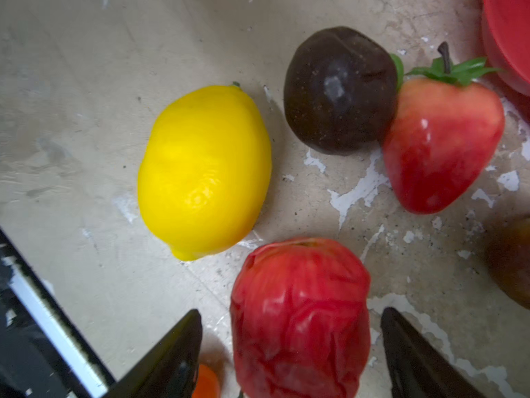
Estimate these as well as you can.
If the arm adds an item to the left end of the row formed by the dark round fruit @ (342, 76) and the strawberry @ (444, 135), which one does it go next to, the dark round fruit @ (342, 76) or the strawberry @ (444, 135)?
the dark round fruit
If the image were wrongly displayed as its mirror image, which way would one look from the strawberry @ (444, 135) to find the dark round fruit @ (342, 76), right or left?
right
